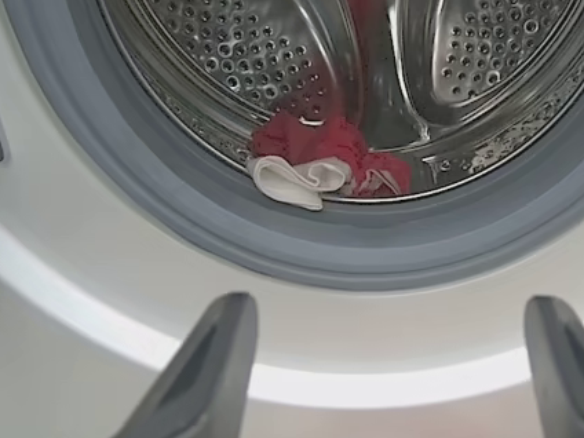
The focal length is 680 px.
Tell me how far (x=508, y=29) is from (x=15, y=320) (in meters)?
0.443

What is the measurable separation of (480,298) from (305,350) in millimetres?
100

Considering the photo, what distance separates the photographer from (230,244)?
0.343m

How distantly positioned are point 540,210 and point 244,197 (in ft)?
0.497

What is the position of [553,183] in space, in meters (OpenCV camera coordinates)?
(0.126, -0.016, 0.311)

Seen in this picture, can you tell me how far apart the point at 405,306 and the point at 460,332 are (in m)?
0.036

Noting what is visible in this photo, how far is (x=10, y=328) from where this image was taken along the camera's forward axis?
0.354m

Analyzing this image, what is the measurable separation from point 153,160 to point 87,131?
1.20 inches

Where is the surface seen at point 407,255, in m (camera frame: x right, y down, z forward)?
(0.059, 0.020, 0.340)

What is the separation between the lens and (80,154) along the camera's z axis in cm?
32.1

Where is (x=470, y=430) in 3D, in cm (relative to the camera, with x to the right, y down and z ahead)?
(10.3, 12.4, 38.0)

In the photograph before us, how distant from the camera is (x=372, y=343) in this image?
0.370 meters

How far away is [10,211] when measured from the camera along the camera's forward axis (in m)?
0.336

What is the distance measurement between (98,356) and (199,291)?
0.059 m

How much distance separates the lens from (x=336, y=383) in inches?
14.89

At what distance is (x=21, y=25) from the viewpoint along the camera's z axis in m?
0.287

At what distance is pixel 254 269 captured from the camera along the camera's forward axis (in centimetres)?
34.9

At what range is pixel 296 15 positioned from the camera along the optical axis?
2.050 ft
